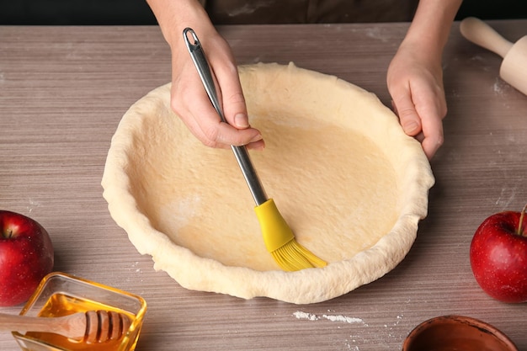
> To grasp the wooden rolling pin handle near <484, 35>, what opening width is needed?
23 millimeters
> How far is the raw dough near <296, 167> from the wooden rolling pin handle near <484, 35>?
277 millimeters
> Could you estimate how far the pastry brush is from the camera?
807 millimeters
